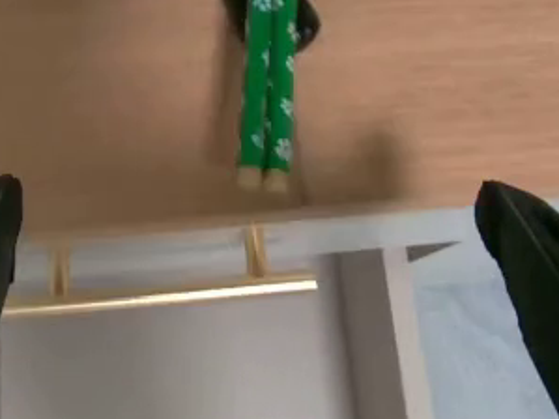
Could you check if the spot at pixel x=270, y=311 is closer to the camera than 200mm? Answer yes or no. no
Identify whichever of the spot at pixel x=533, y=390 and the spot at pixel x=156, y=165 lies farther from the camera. spot at pixel x=533, y=390
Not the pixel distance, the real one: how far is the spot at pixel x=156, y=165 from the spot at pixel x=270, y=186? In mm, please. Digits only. 34
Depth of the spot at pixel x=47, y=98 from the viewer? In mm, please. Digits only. 179
